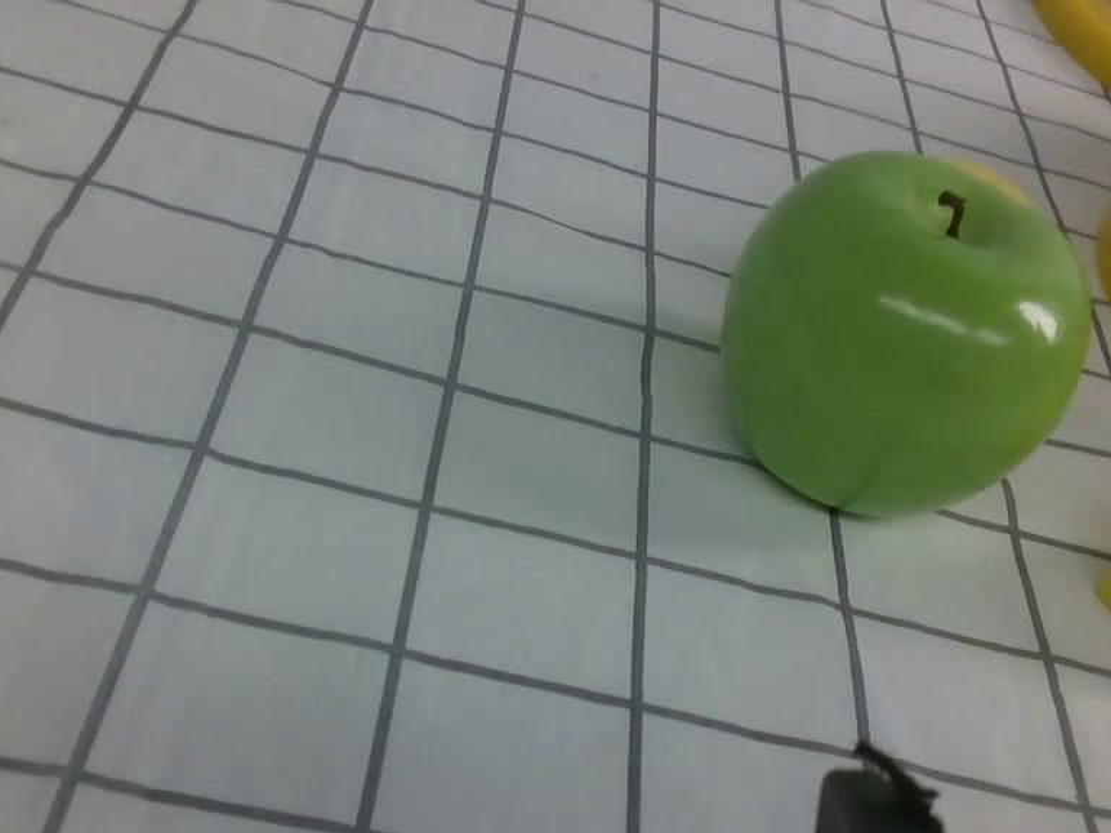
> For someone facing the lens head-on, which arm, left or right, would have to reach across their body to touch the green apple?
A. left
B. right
B
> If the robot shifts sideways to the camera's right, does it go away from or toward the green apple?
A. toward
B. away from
A
